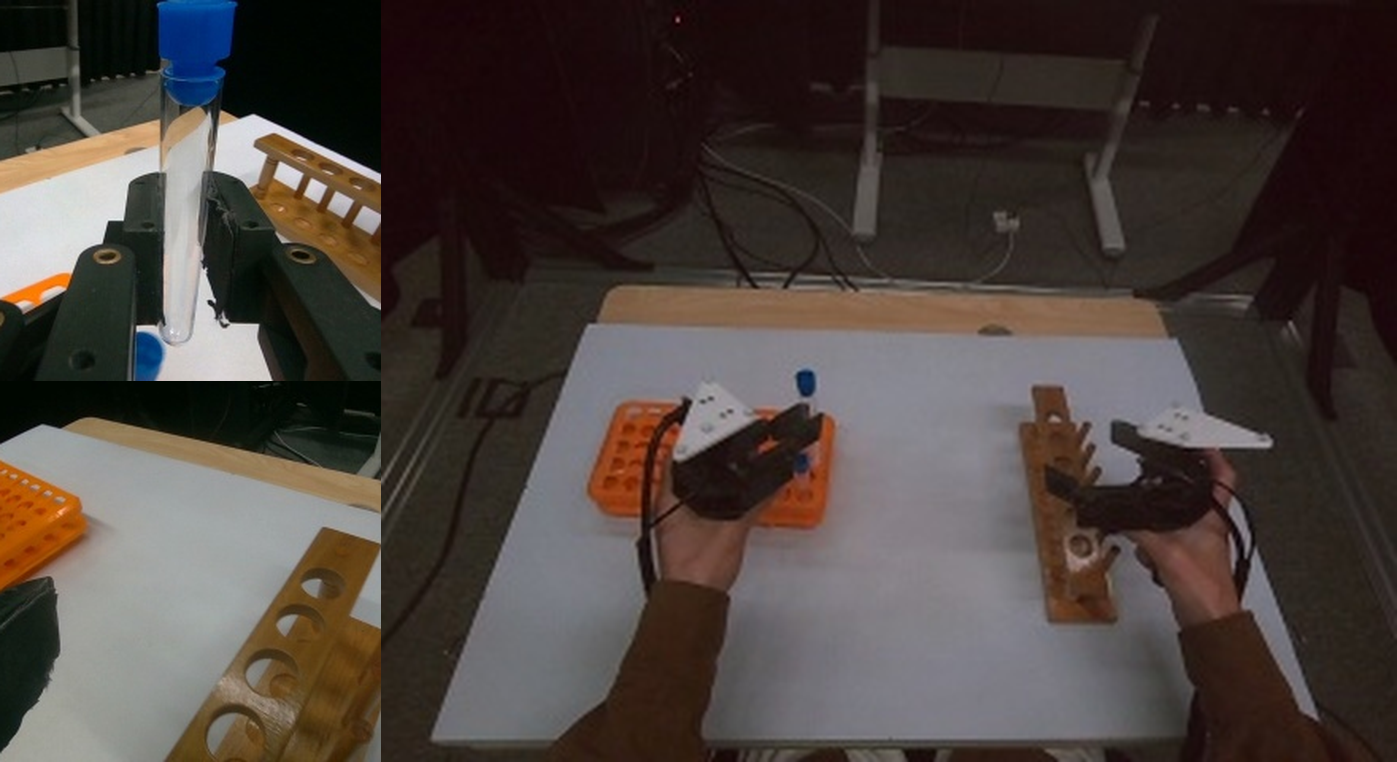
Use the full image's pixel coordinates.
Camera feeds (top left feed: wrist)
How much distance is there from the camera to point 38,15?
182.2 centimetres

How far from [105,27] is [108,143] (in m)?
1.965

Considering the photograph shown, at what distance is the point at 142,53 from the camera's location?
248.6 cm

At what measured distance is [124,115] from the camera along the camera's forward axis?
2012mm

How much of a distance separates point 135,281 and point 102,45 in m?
2.431

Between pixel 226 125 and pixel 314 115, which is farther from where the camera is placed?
pixel 314 115

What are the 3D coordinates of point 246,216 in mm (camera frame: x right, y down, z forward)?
(13, 6, 81)

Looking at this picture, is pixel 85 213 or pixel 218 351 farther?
pixel 85 213

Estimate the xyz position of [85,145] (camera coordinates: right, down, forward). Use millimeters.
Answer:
(-161, -69, 510)

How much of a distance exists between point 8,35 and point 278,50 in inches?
56.40

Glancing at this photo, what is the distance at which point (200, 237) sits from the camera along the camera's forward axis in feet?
0.277

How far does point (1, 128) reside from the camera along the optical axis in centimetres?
167.5

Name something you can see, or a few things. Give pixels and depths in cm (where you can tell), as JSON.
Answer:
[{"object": "clear test tube", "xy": [187, 197]}, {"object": "blue cap", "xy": [195, 31], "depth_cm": 5.9}]

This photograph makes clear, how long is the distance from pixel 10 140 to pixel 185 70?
5.864 ft

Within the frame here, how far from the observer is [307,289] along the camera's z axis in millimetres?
64

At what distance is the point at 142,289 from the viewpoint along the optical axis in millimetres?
82

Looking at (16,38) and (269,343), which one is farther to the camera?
(16,38)

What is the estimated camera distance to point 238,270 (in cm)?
7.8
